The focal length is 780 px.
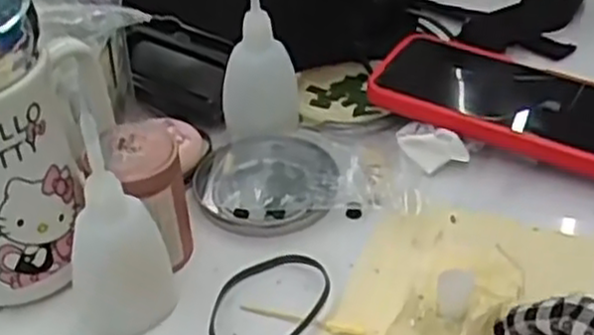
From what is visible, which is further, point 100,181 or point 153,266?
point 153,266

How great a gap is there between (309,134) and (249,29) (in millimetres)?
73

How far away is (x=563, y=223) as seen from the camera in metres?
0.404

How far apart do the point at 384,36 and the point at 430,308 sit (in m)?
0.249

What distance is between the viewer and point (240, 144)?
1.500 feet

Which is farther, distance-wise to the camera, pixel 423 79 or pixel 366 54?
pixel 423 79

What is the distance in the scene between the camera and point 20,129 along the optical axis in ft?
1.049

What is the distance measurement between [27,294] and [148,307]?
65 mm

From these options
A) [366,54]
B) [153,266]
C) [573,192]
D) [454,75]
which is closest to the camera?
[153,266]

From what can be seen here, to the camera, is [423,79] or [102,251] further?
[423,79]

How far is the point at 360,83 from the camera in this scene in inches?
20.59

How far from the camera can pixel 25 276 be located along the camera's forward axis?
35.4cm

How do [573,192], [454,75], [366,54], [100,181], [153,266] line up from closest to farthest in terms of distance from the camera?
1. [100,181]
2. [153,266]
3. [573,192]
4. [366,54]
5. [454,75]

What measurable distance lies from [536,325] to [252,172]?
23.2 centimetres

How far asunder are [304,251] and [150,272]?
0.268 feet

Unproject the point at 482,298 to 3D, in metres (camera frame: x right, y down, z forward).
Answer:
(0.076, 0.054, 0.322)

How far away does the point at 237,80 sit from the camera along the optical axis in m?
0.456

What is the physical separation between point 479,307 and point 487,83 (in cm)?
45.4

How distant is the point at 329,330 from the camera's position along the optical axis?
0.352 meters

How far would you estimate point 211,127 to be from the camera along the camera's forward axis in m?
0.479

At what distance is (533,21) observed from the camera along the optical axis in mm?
553

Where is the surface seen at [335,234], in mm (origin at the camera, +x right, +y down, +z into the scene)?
(19, 34, 395)

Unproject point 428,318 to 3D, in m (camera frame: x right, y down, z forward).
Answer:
(0.053, 0.061, 0.315)
